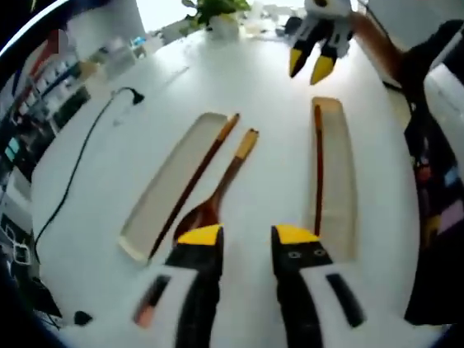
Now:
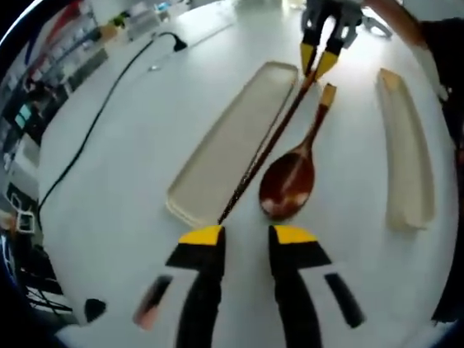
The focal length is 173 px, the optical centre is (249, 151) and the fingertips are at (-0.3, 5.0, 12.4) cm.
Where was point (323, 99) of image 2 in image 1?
[240, 149]
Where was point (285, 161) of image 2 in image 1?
[191, 215]
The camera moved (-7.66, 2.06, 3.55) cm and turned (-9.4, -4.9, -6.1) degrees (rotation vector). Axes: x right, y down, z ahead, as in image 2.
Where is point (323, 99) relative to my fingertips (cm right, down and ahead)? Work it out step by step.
In image 1: (240, 149)
Lens distortion: too large to triangulate
Depth by eye ≈ 18.4 cm
Right of the camera ≈ 8.8 cm
Down from the camera ≈ -6.1 cm
Offset = (right, down, depth) − fingertips = (8.8, -6.1, 18.4) − (-0.3, 5.0, 12.4) = (9.1, -11.1, 6.0) cm
Between the fingers? no
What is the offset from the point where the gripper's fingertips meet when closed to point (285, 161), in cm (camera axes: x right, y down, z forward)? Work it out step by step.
In image 1: (191, 215)
Lens distortion: small
With the camera's turn undone = (191, 215) rotated by (9.4, 4.9, 6.1) degrees = (205, 178)
Disparity in x = 205 − 285 = -80 px
Pixels from centre = 205 − 249 = -44 px
Depth = (focal length × move right − pixels from centre × move ahead) / disparity = (173 × (-7.66) − (-44) × 3.55) / (-80) = (-1325.18 − (-156.2)) / (-80) = -1168.98 / (-80) = 14.6 cm
Right of the camera = (x − centre x) × depth / focal length = (285 − 249) × 14.6 / 173 = 3.0 cm
Down from the camera = (y − centre y) × depth / focal length = (161 − 151) × 14.6 / 173 = 0.8 cm
Offset = (right, down, depth) − fingertips = (3.0, 0.8, 14.6) − (-0.3, 5.0, 12.4) = (3.3, -4.2, 2.2) cm
Between the fingers? no
